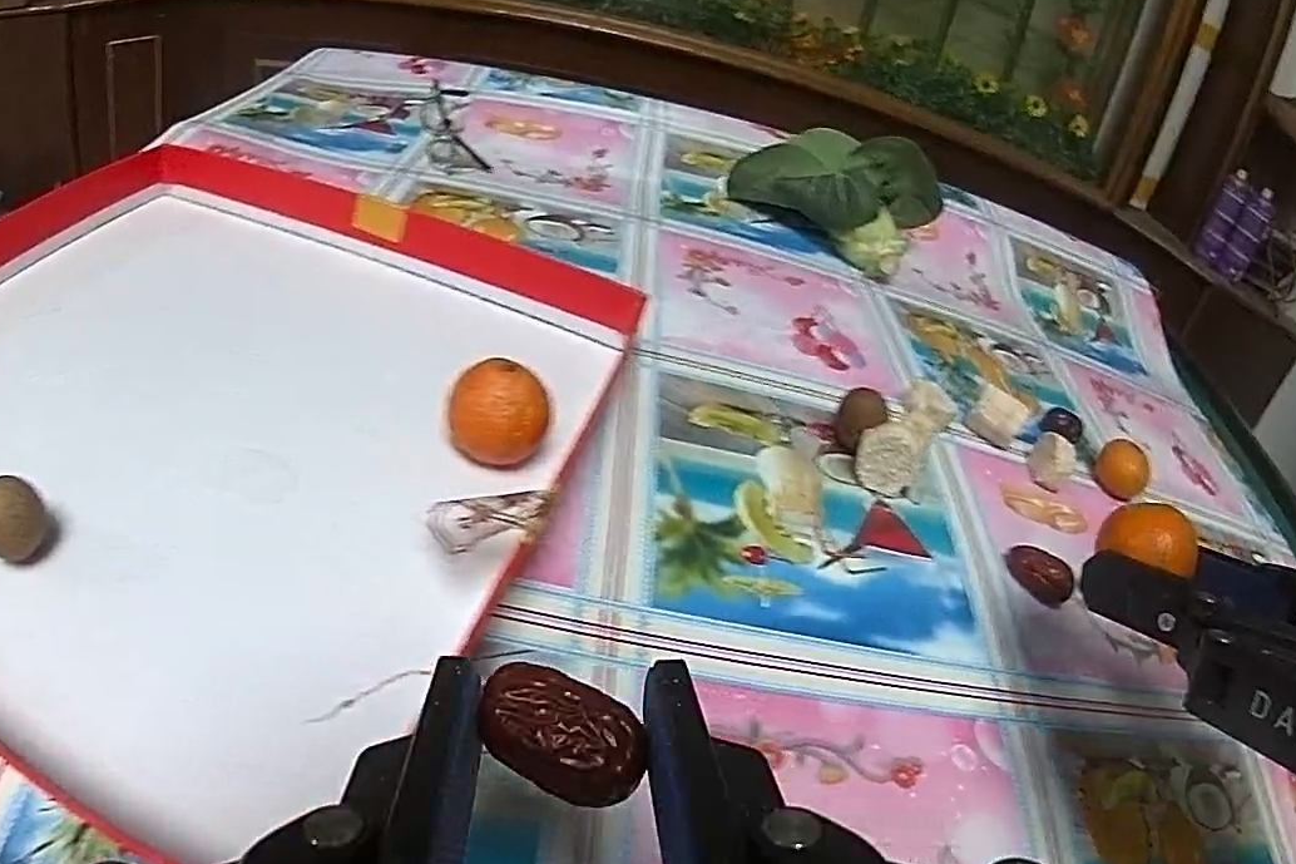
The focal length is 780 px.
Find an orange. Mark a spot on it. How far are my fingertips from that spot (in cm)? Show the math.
Where the fingertips would meet: at (560, 683), depth ≈ 13.1 cm
Orange: at (496, 410), depth ≈ 22.8 cm
Ahead = object depth - fingertip depth = 22.8 - 13.1 = 9.7 cm
Right of the fingertips ≈ -1.9 cm
Down from the fingertips ≈ -5.6 cm
Distance = √(ahead² + right² + down²) = √(9.7² + (-1.9)² + (-5.6)²) = 11.4 cm
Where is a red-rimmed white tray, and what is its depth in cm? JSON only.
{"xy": [211, 354], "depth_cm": 25.1}
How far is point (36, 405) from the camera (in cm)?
21.1
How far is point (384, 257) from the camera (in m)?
0.319
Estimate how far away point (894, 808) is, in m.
0.181
